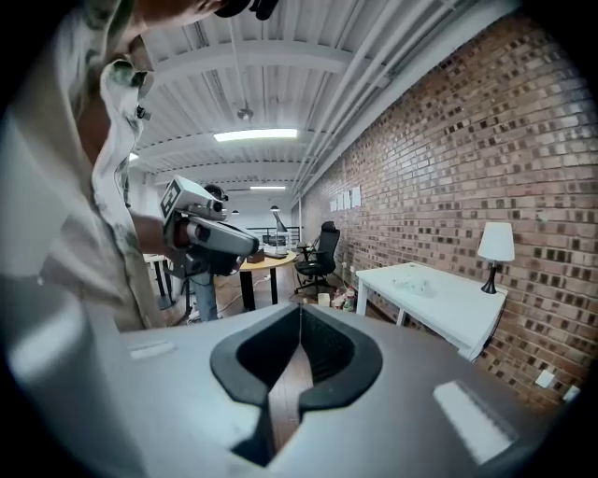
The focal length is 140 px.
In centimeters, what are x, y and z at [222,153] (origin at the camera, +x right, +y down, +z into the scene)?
(-205.2, -215.4, 308.7)

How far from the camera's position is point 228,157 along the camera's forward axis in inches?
131.02

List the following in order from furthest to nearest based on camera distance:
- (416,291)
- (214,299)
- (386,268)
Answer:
(214,299) > (386,268) > (416,291)

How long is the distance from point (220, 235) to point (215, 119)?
293.9 centimetres

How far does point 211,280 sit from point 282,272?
6.733ft

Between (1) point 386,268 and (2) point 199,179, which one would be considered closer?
(1) point 386,268

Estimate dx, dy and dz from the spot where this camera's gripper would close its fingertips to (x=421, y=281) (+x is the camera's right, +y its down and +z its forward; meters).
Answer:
(0.583, 0.166, 0.428)

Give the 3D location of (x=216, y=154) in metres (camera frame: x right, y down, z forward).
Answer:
(-2.238, -2.144, 3.065)

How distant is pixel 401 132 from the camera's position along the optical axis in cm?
97.4

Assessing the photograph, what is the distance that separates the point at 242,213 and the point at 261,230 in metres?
0.916

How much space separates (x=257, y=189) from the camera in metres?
4.720

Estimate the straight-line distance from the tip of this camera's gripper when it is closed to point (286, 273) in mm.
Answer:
3044

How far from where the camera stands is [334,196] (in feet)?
8.799

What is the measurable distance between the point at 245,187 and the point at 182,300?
4.027 m

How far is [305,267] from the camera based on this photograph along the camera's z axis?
2.005 metres

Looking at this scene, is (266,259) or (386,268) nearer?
(386,268)

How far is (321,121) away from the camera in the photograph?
1.650 metres

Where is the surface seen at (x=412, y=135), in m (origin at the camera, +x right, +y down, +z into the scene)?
(0.958, -0.865, 0.869)

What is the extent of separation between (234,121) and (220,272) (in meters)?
2.950

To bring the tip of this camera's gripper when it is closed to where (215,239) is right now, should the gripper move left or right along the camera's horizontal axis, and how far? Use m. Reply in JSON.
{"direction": "left", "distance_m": 0.107}

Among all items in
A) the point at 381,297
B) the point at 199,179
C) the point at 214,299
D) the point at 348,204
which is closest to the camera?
the point at 214,299

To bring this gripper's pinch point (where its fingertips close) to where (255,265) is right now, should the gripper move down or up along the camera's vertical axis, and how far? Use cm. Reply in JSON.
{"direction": "down", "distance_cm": 20.9}

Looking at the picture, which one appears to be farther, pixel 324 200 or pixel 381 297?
pixel 324 200

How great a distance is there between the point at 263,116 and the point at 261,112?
3.87 inches

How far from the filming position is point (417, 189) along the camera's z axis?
3.088ft

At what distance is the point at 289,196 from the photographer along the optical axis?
4.996m

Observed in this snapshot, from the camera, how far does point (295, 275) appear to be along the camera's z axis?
282.2 centimetres
